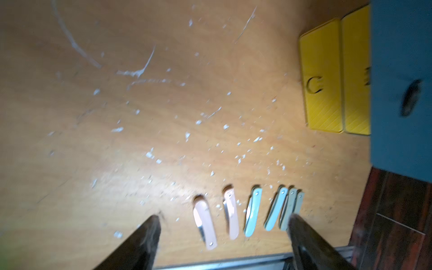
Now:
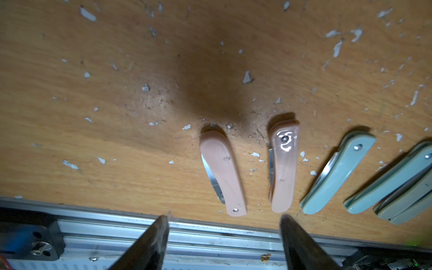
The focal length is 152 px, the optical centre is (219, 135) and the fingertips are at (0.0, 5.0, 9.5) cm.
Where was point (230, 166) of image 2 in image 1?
[208, 214]
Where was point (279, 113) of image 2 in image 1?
[225, 184]
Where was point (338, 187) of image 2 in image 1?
[256, 216]
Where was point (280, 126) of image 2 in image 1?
[227, 189]
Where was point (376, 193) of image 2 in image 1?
[273, 215]
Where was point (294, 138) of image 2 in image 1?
[232, 194]
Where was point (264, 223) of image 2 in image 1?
[227, 254]
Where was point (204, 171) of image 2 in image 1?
[194, 221]
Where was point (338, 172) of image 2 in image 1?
[254, 207]
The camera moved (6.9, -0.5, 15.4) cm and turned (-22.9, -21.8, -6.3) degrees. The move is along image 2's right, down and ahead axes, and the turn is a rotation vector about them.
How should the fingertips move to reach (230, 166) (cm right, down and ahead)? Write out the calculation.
In image 1: (208, 214)
Lens distortion: small
With the camera's turn undone = (208, 214) rotated by (22.9, 21.8, 6.3) degrees = (261, 150)
Parallax in x = 261 - 230 = 31 px
Pixels from centre = 261 - 219 = 42 px
Depth = (focal length * move right - pixels from centre * move ahead) / parallax = (152 * 6.9 - 42 * 15.4) / 31 = (1048.8 - 646.8) / 31 = 402 / 31 = 13.0 cm
Right of the camera ~ 0.9 cm
Down from the camera ~ 2.5 cm
Offset = (right, down, depth) - fingertips = (0.9, 2.5, 13.0) - (0.0, 5.0, 9.5) = (0.9, -2.5, 3.5) cm
Between the fingers? no
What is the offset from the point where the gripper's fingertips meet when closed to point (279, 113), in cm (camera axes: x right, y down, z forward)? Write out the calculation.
In image 1: (225, 184)
Lens distortion: small, but non-square pixels can throw off triangulation
Depth by eye ~ 11.5 cm
Right of the camera = (x - centre x) * depth / focal length = (279 - 219) * 11.5 / 152 = 4.5 cm
Down from the camera = (y - centre y) * depth / focal length = (113 - 135) * 11.5 / 152 = -1.7 cm
Offset = (right, down, depth) - fingertips = (4.5, -1.7, 11.5) - (0.0, 5.0, 9.5) = (4.5, -6.7, 2.0) cm
Between the fingers? no
